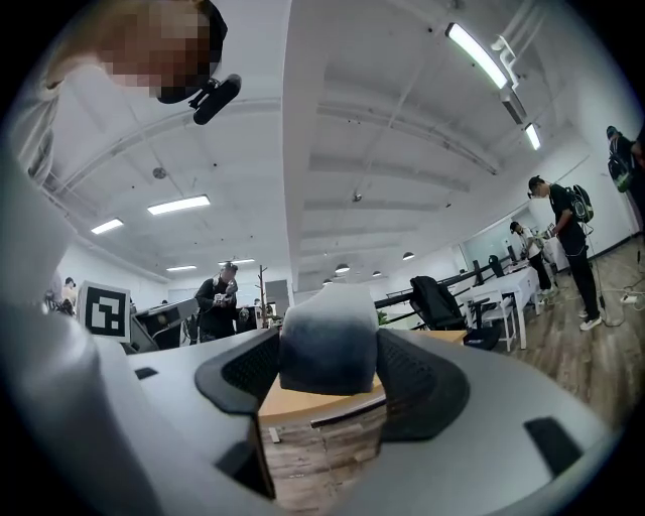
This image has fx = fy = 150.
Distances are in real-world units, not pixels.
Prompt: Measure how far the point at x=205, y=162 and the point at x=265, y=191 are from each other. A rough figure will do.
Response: 1.4 m

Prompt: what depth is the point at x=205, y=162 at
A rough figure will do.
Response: Roughly 2.1 m.

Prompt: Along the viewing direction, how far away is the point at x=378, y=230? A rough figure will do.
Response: 5.9 m from the camera.

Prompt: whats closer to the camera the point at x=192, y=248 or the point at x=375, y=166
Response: The point at x=375, y=166 is closer to the camera.

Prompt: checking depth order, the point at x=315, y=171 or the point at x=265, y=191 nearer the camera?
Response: The point at x=315, y=171, it seems.

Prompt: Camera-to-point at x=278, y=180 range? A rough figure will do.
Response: Close to 3.0 m.

